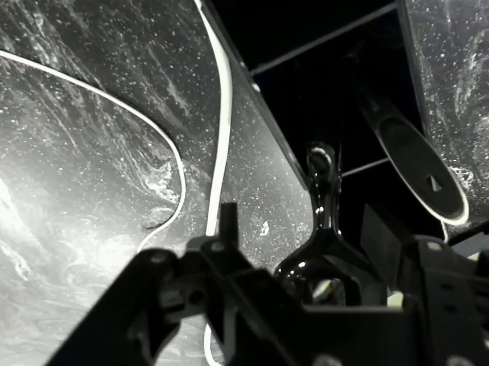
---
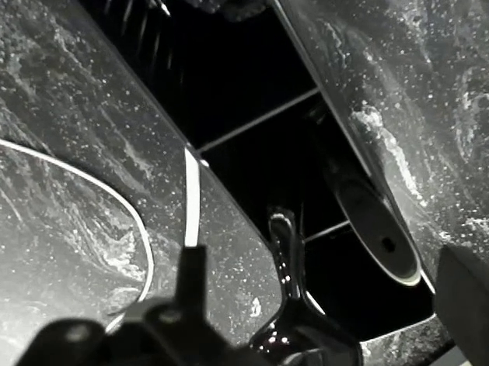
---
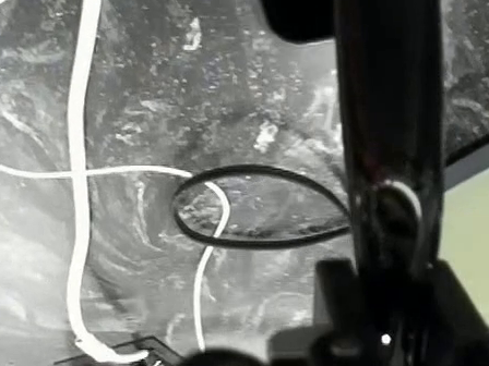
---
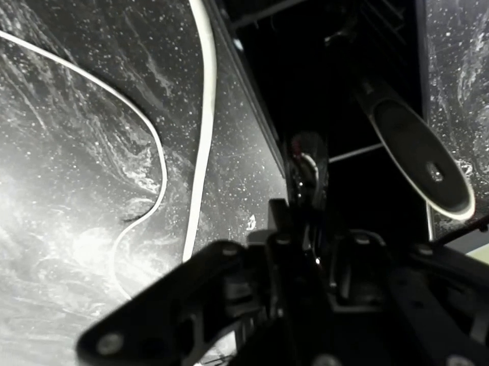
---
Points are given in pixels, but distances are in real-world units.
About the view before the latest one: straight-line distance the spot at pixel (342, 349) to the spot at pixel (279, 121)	15.3 in
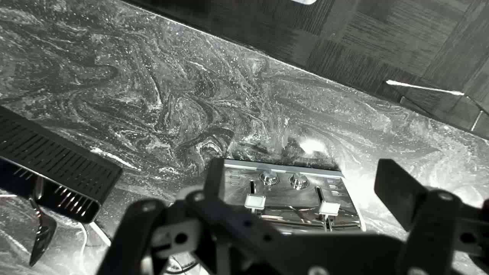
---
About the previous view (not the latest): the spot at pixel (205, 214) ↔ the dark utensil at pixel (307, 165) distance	8.8 in
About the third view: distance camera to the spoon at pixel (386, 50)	6.2 in
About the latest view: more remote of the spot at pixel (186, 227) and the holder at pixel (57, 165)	the holder at pixel (57, 165)
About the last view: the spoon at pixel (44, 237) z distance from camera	17.4 in
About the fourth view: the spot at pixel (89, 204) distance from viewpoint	14.1 in
